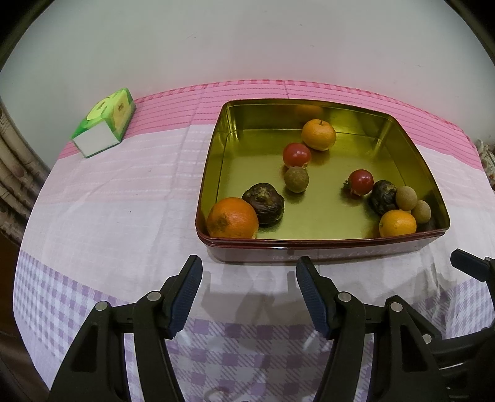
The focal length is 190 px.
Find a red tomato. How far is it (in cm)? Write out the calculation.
Pixel: (296, 154)
Endpoints: (282, 155), (311, 155)
Apparent span = 311 - 282 = 29 px
True span ≈ 3.0 cm
Distance = focal length × true span / apparent span = 190 × 3.0 / 29 = 19.7 cm
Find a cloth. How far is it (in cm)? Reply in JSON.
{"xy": [110, 225], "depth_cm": 18.8}
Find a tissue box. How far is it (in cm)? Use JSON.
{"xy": [102, 130], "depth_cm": 23.8}
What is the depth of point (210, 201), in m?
0.164
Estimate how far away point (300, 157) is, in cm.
18.4
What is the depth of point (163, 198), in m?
0.200
